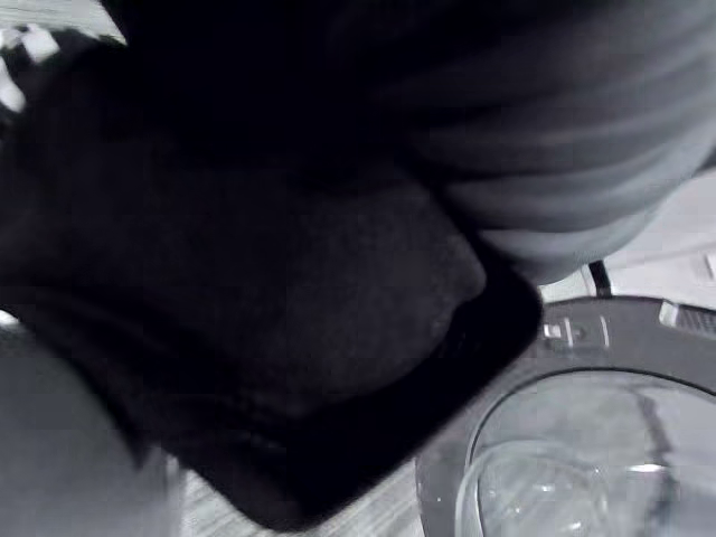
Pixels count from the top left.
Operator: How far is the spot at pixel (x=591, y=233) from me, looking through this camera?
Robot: roughly 7.5 centimetres
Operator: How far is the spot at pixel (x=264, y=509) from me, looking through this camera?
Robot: roughly 6.3 centimetres
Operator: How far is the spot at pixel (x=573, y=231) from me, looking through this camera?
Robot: roughly 7.4 centimetres
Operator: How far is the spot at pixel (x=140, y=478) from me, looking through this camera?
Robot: roughly 7.5 centimetres
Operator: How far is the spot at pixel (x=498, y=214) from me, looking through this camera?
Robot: roughly 7.3 centimetres
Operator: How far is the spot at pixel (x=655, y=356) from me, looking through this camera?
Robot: roughly 28.6 centimetres
